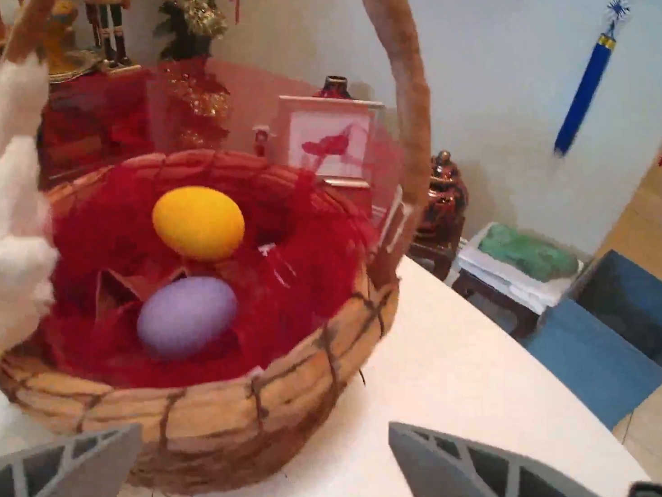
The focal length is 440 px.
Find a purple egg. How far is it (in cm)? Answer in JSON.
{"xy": [187, 312], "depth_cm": 21.4}
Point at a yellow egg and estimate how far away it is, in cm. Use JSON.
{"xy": [199, 222], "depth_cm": 23.5}
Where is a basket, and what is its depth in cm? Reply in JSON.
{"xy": [211, 437], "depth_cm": 18.0}
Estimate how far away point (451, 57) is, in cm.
120.1
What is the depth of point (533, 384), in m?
0.339
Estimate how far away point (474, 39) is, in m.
1.134
